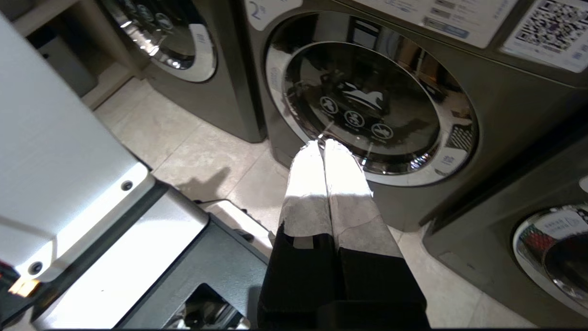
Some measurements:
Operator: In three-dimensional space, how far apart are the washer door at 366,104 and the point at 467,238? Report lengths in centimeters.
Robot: 51.8 centimeters
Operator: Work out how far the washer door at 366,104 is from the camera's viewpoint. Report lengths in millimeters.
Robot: 730 millimeters
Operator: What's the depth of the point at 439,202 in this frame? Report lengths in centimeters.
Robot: 89.0 centimeters
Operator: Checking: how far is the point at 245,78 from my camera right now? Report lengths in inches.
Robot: 39.7 inches
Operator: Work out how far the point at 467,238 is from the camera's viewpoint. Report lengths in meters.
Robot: 0.906 meters
